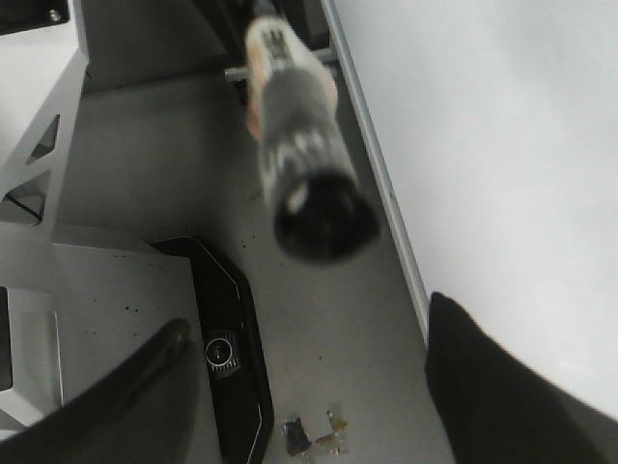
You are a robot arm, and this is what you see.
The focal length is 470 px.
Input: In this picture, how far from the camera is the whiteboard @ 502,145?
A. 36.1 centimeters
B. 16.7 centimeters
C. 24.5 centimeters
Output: A.
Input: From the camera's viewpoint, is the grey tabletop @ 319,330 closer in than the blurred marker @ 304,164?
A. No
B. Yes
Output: A.
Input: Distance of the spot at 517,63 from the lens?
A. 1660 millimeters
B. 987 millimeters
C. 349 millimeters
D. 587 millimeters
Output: C.
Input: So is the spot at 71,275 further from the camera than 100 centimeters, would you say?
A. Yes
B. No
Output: B.
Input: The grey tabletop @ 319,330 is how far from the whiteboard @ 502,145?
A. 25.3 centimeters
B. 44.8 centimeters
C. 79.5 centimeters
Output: C.
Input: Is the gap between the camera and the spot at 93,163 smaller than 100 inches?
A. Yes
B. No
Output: A.
